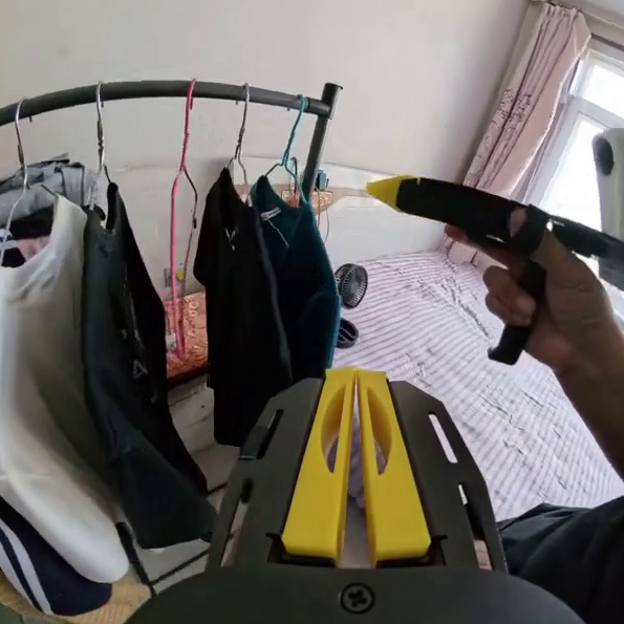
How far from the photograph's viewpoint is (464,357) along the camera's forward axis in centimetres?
162.1

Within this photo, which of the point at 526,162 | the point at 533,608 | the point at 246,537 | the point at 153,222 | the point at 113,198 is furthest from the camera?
the point at 526,162

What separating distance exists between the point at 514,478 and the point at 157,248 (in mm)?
2051

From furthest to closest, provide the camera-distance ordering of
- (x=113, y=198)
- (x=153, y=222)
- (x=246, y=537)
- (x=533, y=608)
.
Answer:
(x=153, y=222)
(x=113, y=198)
(x=246, y=537)
(x=533, y=608)

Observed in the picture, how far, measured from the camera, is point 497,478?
956mm

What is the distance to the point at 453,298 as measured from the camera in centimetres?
221.7

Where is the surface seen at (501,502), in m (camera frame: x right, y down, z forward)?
(0.755, 0.735, 0.852)

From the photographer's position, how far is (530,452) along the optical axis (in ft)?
3.539

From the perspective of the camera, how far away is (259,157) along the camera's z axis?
1.492 meters

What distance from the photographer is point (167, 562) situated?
37.44 inches

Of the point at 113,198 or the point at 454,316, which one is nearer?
the point at 113,198

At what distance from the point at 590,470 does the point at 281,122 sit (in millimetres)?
2549

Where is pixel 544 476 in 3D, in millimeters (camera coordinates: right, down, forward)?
(1093, 728, 959)

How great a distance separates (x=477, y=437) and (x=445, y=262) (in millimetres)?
2078

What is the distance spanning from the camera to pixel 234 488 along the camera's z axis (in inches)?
2.69

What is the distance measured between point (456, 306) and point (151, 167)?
215.3cm

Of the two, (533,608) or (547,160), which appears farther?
(547,160)

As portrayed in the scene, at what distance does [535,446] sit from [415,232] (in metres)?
2.042

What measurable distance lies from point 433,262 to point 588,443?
2051 millimetres

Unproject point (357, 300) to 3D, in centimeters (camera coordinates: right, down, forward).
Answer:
(22.4, -6.2, 148.5)

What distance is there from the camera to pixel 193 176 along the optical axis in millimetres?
1404

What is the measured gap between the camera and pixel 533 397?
4.662 ft

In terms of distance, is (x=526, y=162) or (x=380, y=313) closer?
(x=380, y=313)
